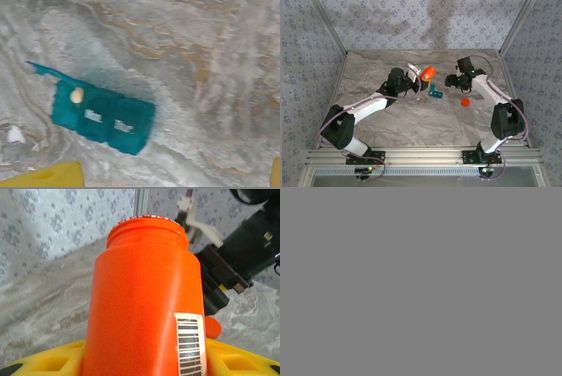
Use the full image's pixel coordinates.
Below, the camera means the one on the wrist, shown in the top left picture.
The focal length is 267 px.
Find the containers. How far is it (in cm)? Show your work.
Location: (103, 112)
Edges: (76, 132), (93, 85)
Span in pixels = √((93 - 76)² + (132 - 85)²) = 50 px
Actual span ≈ 4.0 cm
Depth = focal length · actual span / span in pixels = 267 · 4.0 / 50 = 21.4 cm
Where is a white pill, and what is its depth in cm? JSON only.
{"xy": [77, 95], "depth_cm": 22.1}
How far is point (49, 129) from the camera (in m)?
0.253
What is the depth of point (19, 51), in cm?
26.0
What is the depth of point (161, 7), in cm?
21.6
